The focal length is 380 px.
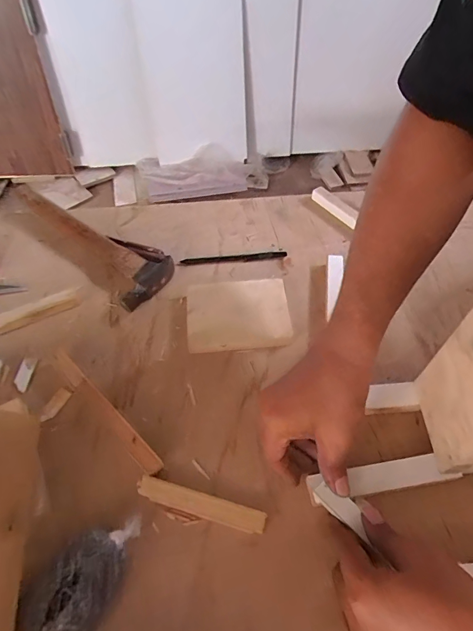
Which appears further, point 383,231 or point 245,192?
point 245,192

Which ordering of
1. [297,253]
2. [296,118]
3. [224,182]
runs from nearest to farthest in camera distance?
[297,253] → [224,182] → [296,118]

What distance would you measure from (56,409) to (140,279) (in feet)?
0.598

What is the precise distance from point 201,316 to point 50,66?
1.646m

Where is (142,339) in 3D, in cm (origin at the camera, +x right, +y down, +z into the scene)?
(-11.9, 3.0, 48.1)

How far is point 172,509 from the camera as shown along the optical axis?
363mm

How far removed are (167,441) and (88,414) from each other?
91mm

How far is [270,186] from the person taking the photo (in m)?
1.708

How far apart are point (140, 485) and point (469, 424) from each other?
0.299m

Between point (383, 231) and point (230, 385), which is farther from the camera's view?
point (230, 385)

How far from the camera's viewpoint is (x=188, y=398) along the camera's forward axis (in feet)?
1.433

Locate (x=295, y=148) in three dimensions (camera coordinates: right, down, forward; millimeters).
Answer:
(280, -791, 1812)

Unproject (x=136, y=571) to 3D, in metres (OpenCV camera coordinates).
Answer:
(-0.088, 0.224, 0.334)

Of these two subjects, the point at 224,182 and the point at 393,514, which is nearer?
the point at 393,514

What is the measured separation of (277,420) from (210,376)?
14.4 centimetres

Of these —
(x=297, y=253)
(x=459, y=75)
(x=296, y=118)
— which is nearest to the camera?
(x=459, y=75)

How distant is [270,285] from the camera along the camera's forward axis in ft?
1.629

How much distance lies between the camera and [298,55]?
1.584m

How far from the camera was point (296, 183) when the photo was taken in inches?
67.95

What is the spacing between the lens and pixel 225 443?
0.406m

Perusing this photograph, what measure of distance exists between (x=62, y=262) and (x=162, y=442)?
307 millimetres

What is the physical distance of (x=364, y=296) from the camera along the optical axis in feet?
1.047

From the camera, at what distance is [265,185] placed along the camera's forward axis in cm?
170.6
